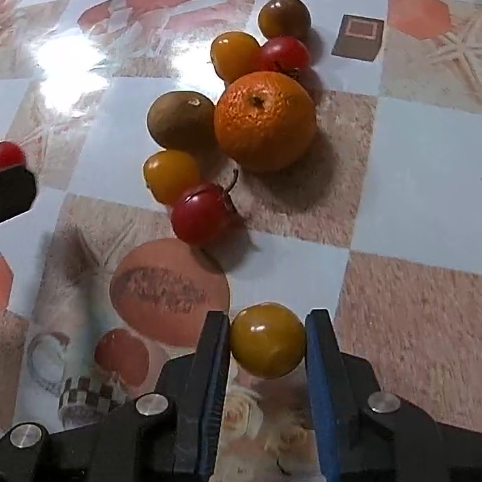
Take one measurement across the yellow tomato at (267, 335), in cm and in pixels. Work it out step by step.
Physical size ≈ 2.3 cm
Edge pixels: (267, 302), (267, 380)
Apparent size = 380 − 302 = 78 px
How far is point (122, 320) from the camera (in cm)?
16.0
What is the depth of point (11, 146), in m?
0.14
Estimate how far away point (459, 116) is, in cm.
15.0
